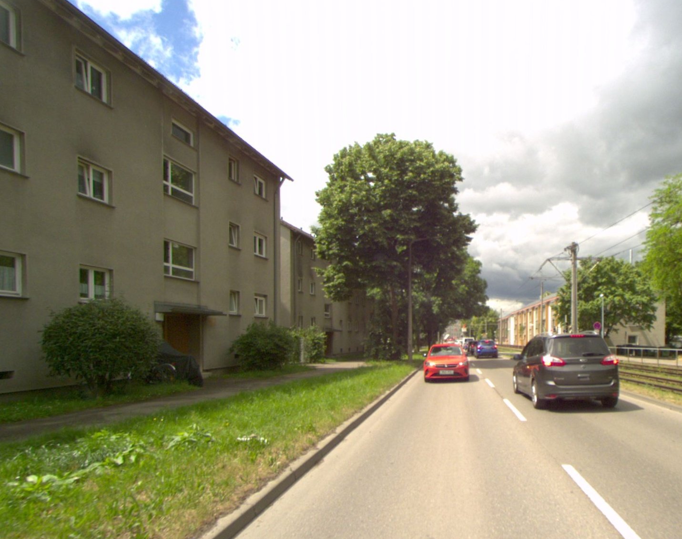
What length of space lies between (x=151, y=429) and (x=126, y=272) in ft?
26.7

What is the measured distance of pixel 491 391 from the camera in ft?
41.0

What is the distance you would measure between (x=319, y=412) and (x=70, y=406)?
214 inches

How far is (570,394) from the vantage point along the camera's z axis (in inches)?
276

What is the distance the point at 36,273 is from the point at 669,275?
35.0m

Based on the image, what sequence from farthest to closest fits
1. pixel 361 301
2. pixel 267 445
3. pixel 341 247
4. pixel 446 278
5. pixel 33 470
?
1. pixel 361 301
2. pixel 446 278
3. pixel 341 247
4. pixel 267 445
5. pixel 33 470

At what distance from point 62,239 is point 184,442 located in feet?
28.2

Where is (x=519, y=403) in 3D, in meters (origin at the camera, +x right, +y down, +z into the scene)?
(4.48, 3.30, 9.89)

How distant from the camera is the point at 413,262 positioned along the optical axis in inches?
1159

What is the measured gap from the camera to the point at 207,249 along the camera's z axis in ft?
59.8

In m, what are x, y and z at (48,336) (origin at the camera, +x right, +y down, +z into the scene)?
(-5.87, 1.53, 10.89)

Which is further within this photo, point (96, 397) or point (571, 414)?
point (96, 397)

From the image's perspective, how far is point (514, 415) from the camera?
8398mm

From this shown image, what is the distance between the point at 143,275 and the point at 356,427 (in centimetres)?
979

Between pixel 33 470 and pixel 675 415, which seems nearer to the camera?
pixel 33 470

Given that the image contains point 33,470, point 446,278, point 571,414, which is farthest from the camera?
point 446,278

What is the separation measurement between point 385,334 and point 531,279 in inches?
414

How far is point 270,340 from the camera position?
17936 mm

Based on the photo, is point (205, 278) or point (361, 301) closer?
point (205, 278)

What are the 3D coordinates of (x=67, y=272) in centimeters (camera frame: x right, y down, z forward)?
(-649, 26, 1312)

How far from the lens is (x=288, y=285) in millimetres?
32488

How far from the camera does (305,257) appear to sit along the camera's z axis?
3484cm

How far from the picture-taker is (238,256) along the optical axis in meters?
19.9
